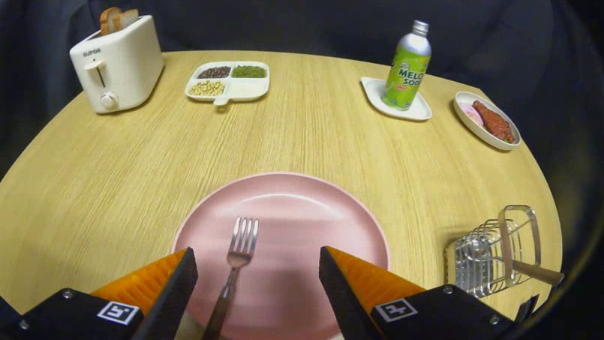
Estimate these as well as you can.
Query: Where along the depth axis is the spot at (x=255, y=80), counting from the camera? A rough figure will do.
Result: 43 cm.
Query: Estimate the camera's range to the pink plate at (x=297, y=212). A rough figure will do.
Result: 26 cm.
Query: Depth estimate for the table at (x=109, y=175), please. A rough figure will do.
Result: 26 cm.
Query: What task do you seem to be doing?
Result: Possibly picking up or placing a fork
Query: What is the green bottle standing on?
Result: The green bottle is standing on a small white dish.
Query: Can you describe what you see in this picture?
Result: My gripper is over a light wooden table with a fork on a pink plate, a white toaster holding bread, a divided dish of small foods, a green bottle on a white dish, a bowl of food and a metal wire rack.
